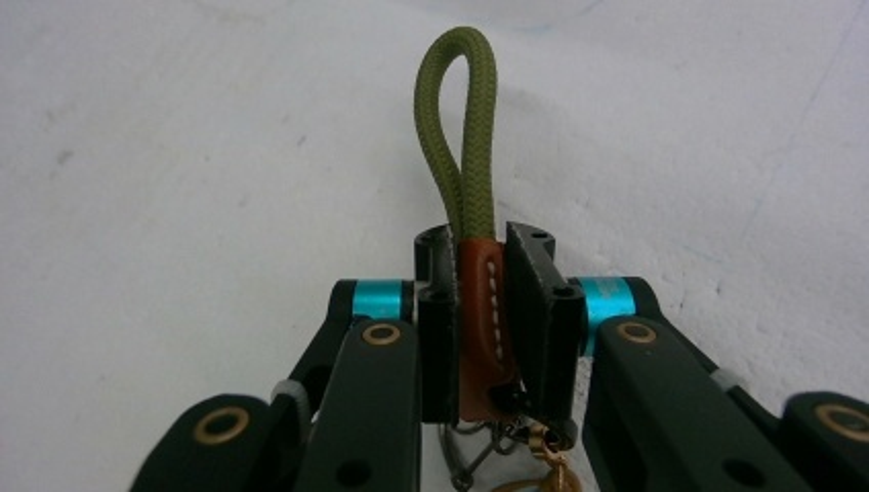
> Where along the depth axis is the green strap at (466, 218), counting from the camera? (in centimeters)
~10.9 cm
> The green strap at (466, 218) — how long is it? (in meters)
~0.055 m
